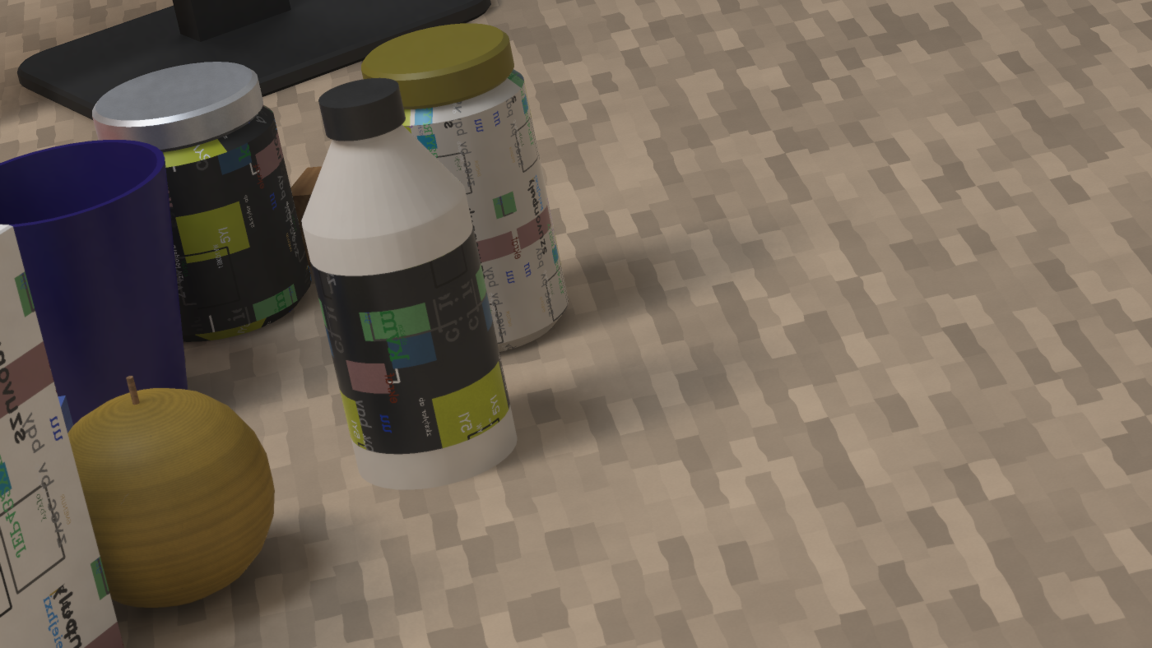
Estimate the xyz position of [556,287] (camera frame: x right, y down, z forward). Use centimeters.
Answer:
(-0.8, -1.5, 143.5)

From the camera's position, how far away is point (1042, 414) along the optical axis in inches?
50.54

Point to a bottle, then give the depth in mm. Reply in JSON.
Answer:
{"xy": [403, 299], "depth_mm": 1294}

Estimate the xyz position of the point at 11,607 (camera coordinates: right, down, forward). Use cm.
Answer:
(-18.9, 9.5, 118.6)

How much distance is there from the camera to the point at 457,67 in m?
1.383

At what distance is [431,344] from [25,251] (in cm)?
17.9

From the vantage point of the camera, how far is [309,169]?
1574 mm

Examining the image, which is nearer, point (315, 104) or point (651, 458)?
point (651, 458)

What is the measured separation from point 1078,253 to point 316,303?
1.082 ft

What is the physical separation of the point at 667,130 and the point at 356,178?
1.219 ft

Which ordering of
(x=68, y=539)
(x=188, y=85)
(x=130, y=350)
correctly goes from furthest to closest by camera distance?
1. (x=188, y=85)
2. (x=130, y=350)
3. (x=68, y=539)

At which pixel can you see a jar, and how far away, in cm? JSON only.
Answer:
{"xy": [217, 192], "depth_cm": 147.1}

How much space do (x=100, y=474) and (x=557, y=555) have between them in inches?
6.41

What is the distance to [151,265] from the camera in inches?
55.08

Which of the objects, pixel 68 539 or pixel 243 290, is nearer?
pixel 68 539

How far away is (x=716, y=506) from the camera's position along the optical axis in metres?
1.264

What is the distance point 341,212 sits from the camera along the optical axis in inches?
50.76

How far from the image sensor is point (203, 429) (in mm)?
1242

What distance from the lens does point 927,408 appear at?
130.7cm
